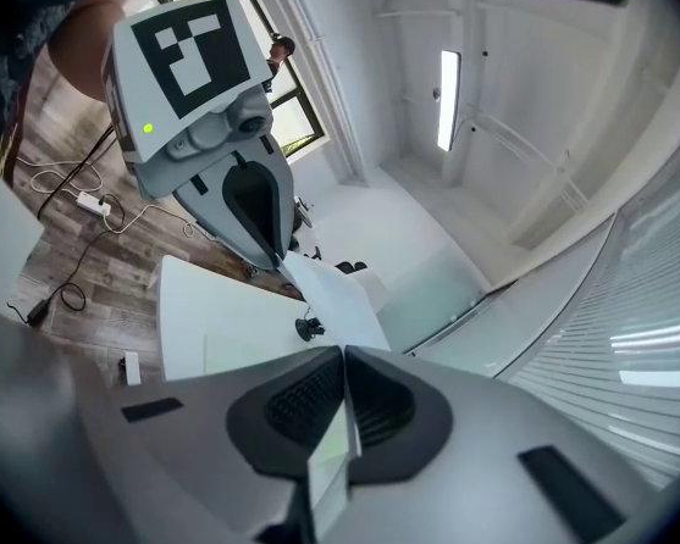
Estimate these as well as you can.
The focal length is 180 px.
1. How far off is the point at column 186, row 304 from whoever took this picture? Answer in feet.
1.0 feet
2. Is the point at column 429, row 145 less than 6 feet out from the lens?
No
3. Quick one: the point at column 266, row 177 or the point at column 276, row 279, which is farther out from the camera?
The point at column 276, row 279
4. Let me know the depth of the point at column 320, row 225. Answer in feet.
10.0 feet
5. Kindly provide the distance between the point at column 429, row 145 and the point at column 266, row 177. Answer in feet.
11.5 feet
